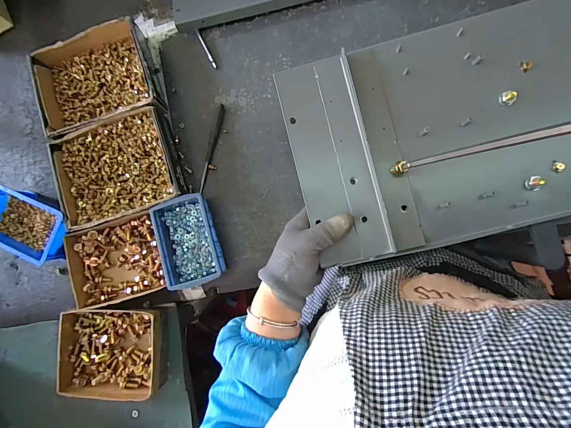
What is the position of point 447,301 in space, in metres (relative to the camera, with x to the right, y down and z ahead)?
(0.137, 0.074, 0.250)

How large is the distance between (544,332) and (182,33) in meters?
0.693

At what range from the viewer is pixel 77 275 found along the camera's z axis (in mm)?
526

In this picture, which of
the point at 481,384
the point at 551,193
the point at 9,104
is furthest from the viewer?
the point at 9,104

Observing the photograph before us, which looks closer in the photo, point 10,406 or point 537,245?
point 537,245

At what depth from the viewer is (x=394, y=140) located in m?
0.344

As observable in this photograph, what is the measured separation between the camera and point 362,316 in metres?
0.233

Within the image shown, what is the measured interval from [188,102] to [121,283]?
0.354 m

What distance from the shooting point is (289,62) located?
0.556 meters

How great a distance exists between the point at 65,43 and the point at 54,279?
444mm

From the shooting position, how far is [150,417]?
1.771 feet

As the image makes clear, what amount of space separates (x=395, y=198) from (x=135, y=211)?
41.1 cm

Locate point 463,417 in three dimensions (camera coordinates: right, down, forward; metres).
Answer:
(0.098, 0.112, 0.163)

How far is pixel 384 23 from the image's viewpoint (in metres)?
0.544

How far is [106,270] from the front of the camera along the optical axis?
543 millimetres

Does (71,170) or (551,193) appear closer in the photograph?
(551,193)

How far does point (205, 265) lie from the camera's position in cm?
52.0

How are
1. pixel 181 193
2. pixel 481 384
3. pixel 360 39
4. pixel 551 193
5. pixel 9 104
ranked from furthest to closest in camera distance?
pixel 9 104
pixel 360 39
pixel 181 193
pixel 551 193
pixel 481 384

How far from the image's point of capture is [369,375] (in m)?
0.192

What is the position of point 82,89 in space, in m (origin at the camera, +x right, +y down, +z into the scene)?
(-0.394, -0.240, 0.573)

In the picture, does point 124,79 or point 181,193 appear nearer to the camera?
point 181,193

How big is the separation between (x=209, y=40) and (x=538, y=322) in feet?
2.085

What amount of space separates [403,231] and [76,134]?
1.868 ft
